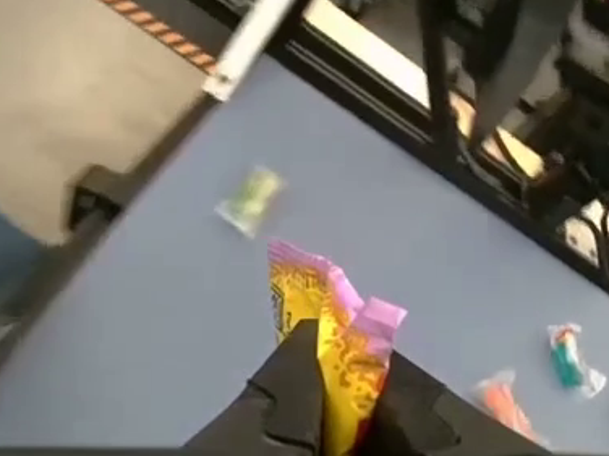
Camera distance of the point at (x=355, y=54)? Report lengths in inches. 24.6 inches, roughly.
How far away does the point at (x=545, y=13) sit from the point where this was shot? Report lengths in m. 0.199 meters, roughly.
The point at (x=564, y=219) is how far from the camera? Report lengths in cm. Estimated at 58.7 centimeters.
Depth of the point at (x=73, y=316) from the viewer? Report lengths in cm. Maybe 30.1 centimeters.
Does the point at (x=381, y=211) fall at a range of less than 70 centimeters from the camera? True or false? True.
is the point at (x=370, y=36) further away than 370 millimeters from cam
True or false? True.
